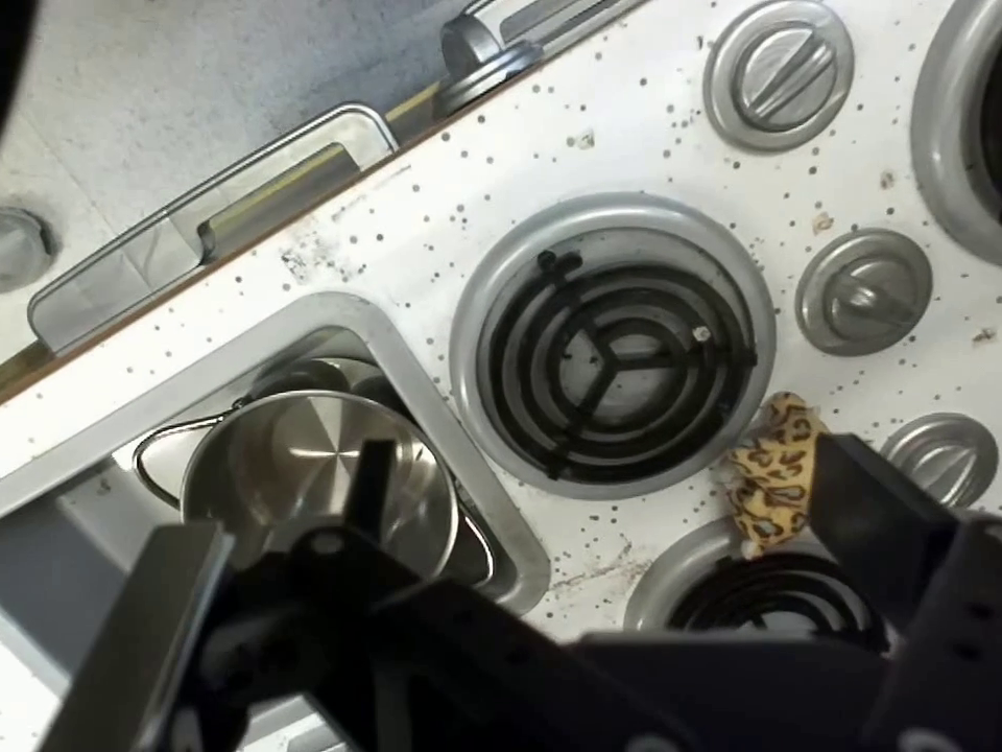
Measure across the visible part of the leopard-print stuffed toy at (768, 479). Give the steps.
True span: about 7.3 cm
Endpoints: (752, 557), (788, 393)
Apparent span = sqrt((788 - 752)^2 + (557 - 393)^2) = 168 px
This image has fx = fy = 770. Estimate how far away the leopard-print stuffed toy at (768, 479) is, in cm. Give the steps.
Depth = focal length * true span / apparent span = 770 * 7.3 / 168 = 33.5 cm
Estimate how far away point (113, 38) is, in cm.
81.7
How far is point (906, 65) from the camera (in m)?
0.288
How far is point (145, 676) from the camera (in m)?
0.083
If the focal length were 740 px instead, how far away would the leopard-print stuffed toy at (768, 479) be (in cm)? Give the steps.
Depth = focal length * true span / apparent span = 740 * 7.3 / 168 = 32.2 cm
